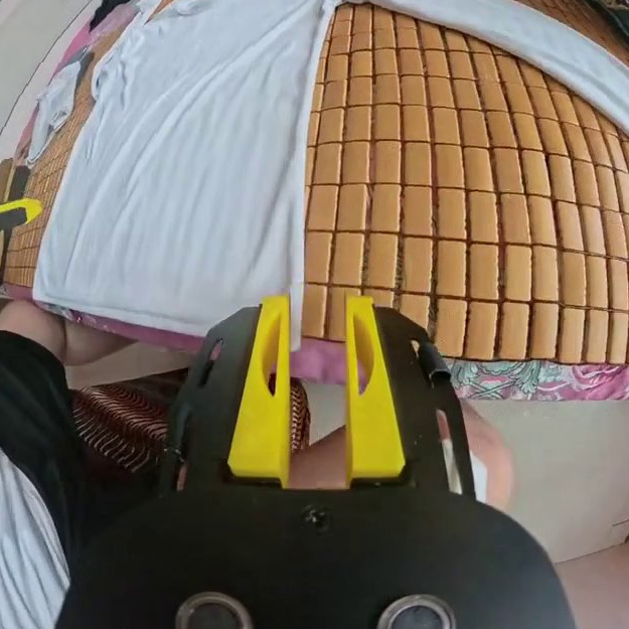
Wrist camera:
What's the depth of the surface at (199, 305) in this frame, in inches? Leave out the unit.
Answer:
8.9
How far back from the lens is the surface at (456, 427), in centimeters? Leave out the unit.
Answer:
6.6
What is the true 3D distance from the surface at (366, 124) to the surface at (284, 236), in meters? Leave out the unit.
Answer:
0.113
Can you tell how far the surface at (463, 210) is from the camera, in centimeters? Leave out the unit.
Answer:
16.9
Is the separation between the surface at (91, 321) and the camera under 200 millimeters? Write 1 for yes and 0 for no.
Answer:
0
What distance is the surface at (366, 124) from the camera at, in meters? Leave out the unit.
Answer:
0.191
